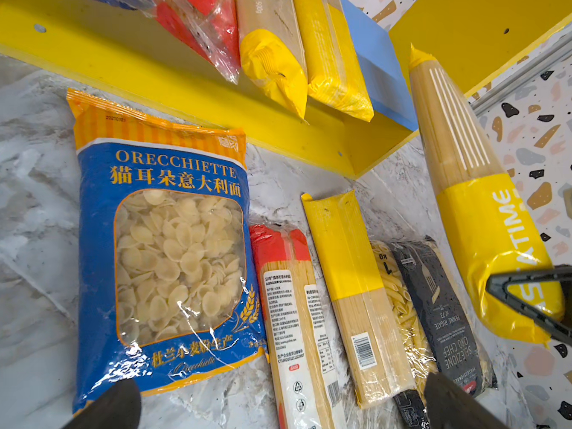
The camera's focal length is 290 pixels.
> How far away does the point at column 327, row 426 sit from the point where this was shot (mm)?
278 millimetres
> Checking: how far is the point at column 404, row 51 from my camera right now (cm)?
48.7 centimetres
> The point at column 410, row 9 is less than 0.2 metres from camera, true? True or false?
false
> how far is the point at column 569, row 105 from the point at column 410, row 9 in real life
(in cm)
48.6 centimetres
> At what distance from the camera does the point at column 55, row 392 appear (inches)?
8.0 inches
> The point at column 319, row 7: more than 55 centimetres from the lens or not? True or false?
false
